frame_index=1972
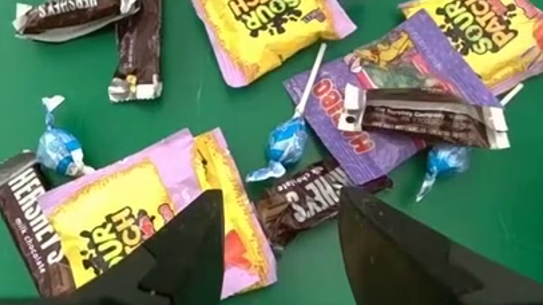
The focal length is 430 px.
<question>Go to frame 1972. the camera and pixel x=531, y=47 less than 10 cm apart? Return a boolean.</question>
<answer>false</answer>
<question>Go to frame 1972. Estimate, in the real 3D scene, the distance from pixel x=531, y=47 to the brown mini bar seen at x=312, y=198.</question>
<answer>15.3 cm</answer>
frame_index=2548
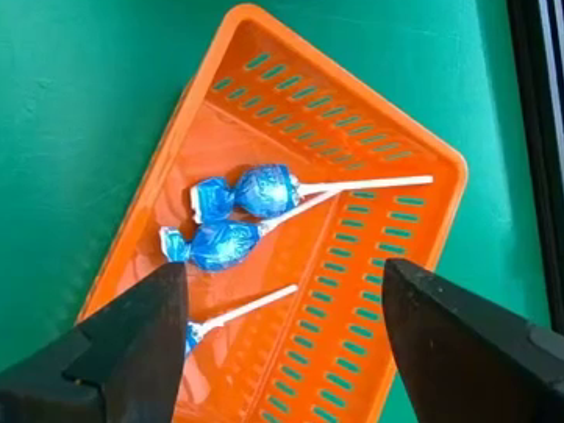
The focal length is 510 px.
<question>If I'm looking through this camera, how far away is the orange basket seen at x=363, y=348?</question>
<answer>20.2 cm</answer>
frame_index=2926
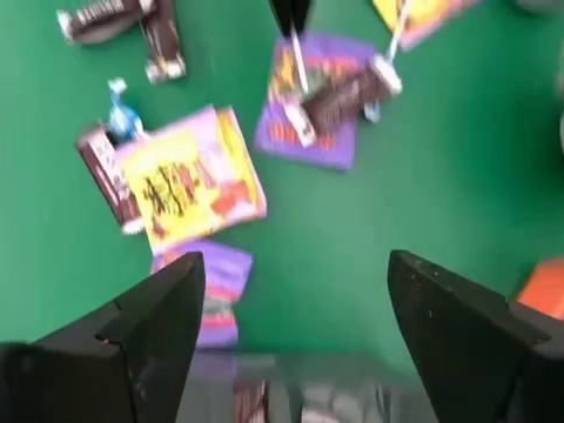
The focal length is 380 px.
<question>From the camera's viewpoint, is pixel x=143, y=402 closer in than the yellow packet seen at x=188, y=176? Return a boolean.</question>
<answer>true</answer>
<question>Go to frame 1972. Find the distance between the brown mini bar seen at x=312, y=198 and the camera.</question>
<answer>20.5 cm</answer>
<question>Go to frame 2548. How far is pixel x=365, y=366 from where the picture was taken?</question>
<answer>19.8 cm</answer>
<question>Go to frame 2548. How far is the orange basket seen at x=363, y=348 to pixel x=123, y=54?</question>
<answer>14.6 cm</answer>
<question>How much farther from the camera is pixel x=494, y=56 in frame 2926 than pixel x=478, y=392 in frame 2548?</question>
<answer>22.4 cm</answer>
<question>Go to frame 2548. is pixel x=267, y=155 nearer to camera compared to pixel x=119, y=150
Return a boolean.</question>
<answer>false</answer>
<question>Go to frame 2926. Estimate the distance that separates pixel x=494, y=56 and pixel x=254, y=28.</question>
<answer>18.5 cm</answer>
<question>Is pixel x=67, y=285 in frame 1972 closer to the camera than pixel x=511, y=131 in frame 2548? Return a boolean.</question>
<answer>true</answer>
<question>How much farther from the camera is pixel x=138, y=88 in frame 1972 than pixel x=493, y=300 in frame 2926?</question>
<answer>15.3 cm</answer>
